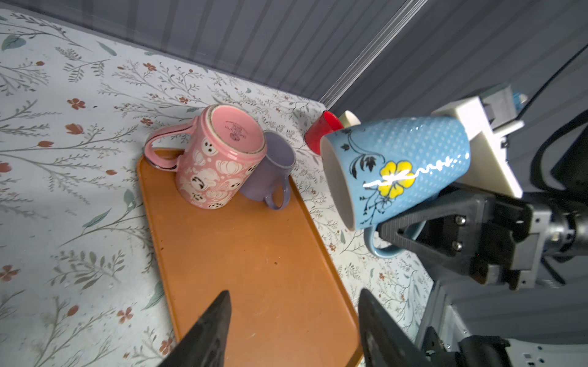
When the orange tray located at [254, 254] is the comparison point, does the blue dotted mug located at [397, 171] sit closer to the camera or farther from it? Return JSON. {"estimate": "closer"}
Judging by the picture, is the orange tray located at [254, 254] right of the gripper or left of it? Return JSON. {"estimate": "left"}
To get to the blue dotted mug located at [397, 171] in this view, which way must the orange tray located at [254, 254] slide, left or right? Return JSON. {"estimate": "right"}
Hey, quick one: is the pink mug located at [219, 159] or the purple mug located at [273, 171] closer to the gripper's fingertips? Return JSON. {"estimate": "pink mug"}
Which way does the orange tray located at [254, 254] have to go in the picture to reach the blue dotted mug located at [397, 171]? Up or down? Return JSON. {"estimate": "up"}
